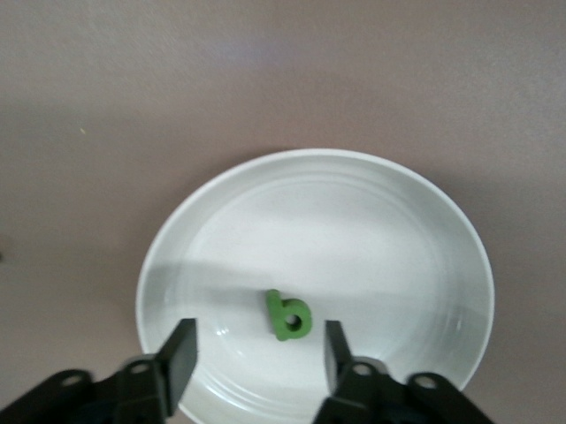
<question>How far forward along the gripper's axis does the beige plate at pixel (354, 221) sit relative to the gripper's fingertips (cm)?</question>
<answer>3.8</answer>
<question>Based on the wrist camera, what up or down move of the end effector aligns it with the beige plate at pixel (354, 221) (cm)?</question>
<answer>5.1 up</answer>
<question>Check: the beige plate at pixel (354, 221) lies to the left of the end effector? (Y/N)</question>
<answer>N</answer>
